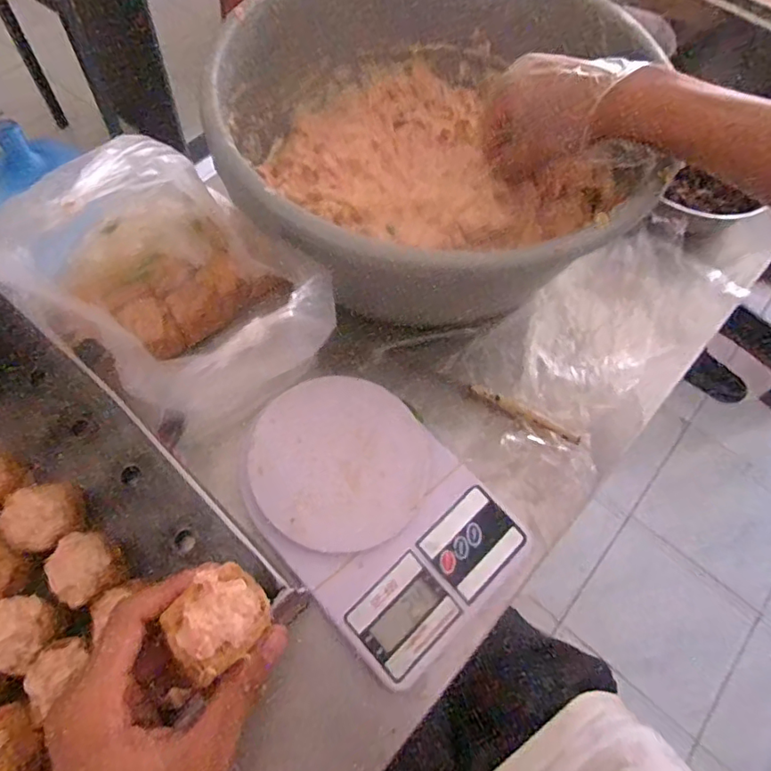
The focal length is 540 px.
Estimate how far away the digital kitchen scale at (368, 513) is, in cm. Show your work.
Endpoints: (268, 404), (472, 615)
Real size ≈ 22.3 cm
Size in the image = √((472 - 268)² + (615 - 404)²) = 293 px
Depth = focal length × real size / size in the image = 540 × 22.3 / 293 = 41.1 cm
